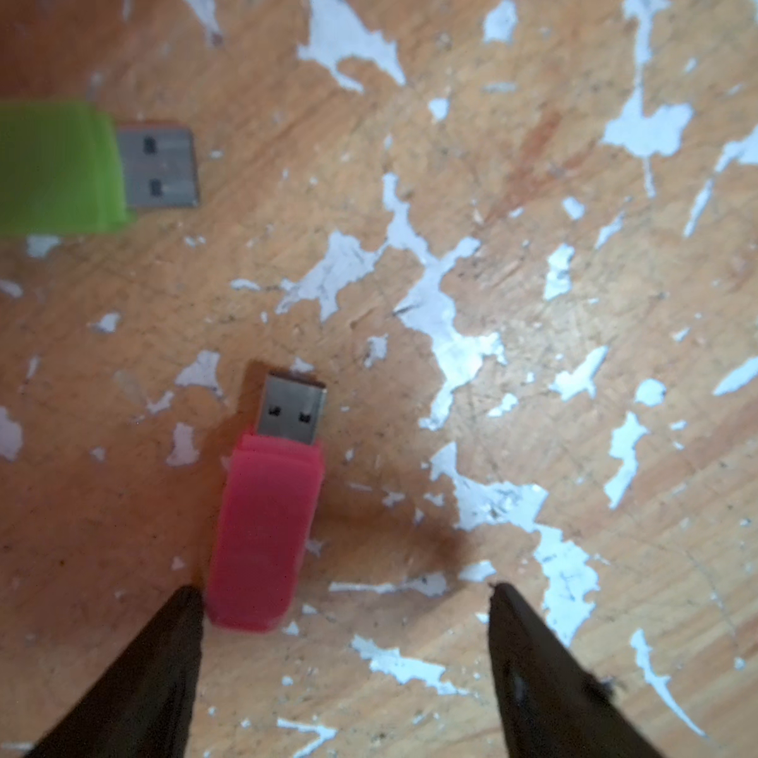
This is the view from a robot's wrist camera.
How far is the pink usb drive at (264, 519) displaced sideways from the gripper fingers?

Left 16 mm

